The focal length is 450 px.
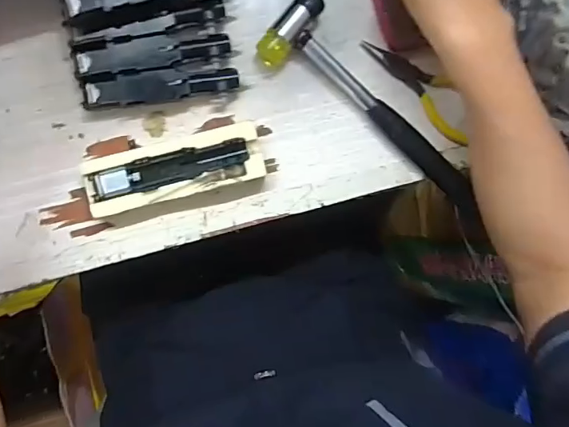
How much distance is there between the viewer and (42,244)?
13.84 inches

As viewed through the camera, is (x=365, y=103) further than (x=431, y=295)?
No

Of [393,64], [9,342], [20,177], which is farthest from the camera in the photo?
[9,342]

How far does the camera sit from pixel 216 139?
0.351 metres

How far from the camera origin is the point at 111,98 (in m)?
0.334

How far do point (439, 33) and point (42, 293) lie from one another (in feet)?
2.056

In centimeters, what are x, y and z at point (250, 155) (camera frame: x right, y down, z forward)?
(-2.7, -4.6, 35.5)

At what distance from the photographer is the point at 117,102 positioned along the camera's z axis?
336mm

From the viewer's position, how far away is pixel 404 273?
0.935 m

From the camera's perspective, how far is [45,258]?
35.4 centimetres

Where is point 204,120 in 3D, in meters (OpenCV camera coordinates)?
(-0.066, -0.077, 0.367)

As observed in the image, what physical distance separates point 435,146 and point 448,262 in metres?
0.396

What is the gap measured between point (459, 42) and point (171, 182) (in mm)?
225

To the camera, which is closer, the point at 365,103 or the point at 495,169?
the point at 495,169

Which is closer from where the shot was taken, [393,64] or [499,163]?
[499,163]

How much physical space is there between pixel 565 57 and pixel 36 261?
41.2 cm

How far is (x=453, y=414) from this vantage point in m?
0.259

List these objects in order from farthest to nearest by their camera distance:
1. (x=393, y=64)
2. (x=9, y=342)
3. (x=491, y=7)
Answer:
(x=9, y=342) > (x=393, y=64) > (x=491, y=7)

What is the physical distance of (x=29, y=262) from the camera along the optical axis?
13.82 inches

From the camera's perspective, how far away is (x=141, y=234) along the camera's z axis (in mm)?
363

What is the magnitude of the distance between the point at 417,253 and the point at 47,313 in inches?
25.10

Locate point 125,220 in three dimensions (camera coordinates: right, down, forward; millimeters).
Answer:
(-129, 5, 358)

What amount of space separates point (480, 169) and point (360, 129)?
3.88 inches
